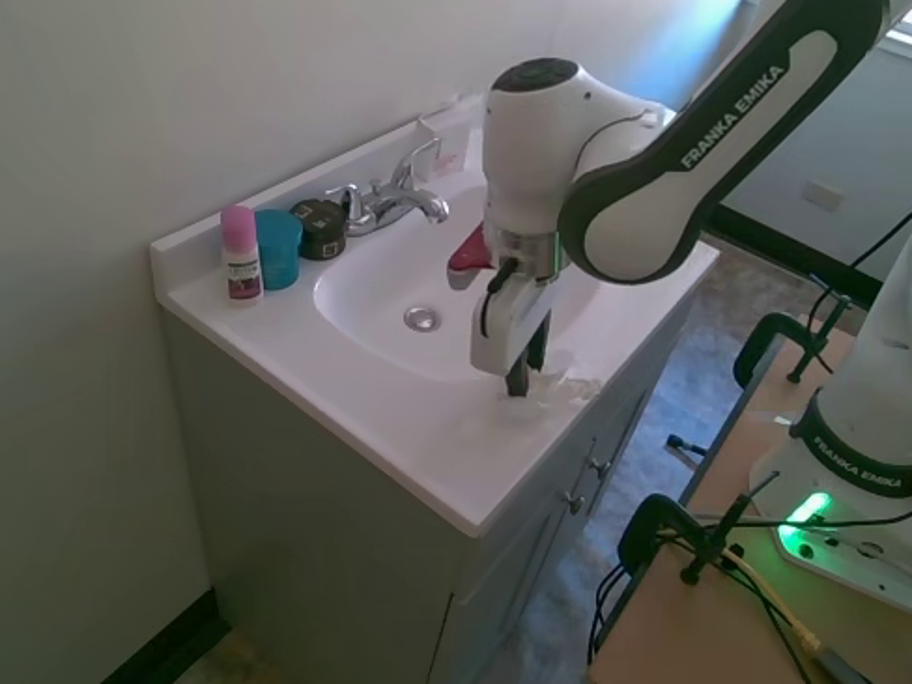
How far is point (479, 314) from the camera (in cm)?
65.8
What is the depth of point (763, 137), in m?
0.49
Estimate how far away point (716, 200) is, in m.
0.51
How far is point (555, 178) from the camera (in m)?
0.61
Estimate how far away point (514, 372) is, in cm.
77.1
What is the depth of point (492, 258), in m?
0.69
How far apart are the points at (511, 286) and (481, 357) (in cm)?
7.1
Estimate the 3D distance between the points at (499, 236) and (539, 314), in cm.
10.9
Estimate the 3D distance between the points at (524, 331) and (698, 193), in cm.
23.7
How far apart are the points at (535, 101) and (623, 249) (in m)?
0.14
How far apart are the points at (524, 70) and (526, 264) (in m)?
0.17
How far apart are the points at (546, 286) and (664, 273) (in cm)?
18.9
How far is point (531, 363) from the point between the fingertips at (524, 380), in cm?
2.2
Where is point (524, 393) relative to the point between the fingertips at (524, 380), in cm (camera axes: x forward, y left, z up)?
-2.7, 0.3, -1.2
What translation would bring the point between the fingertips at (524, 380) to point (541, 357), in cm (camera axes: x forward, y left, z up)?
-0.5, -1.8, 2.5
